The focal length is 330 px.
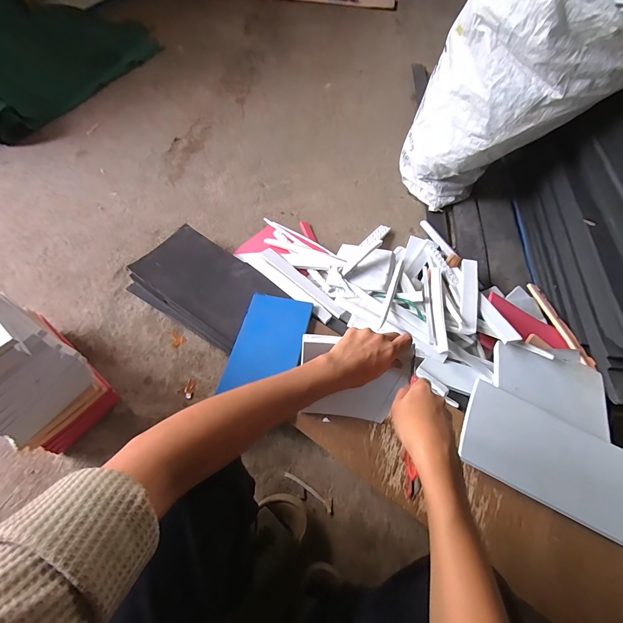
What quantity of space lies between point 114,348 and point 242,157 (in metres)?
0.83

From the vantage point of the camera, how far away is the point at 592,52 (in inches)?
25.57

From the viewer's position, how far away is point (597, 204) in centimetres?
78.4

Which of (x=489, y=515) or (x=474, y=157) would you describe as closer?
(x=489, y=515)

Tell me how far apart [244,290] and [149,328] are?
257mm

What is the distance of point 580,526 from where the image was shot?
570 millimetres

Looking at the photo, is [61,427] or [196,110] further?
[196,110]

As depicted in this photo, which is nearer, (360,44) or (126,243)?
(126,243)

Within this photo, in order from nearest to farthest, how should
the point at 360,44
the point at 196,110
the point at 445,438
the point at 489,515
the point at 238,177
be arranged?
the point at 445,438 → the point at 489,515 → the point at 238,177 → the point at 196,110 → the point at 360,44

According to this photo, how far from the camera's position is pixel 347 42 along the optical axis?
74.75 inches

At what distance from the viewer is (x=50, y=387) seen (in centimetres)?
55.3

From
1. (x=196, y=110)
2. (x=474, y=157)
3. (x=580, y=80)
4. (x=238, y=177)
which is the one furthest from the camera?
(x=196, y=110)

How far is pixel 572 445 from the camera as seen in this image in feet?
2.11

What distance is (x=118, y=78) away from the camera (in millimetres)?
1507

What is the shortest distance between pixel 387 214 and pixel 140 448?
101.6 cm

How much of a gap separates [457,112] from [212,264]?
0.77 meters

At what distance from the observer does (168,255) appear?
0.87 meters

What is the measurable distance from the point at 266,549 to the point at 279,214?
88.1cm

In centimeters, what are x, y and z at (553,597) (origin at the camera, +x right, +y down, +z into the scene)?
(39.3, 46.4, 53.0)

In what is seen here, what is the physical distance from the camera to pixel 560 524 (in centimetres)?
57.0

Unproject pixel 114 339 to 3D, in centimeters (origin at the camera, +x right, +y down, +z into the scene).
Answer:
(-48.4, 6.9, 80.6)

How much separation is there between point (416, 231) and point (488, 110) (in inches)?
13.98

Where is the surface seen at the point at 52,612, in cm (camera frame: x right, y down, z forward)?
(-12.3, 14.3, 15.5)
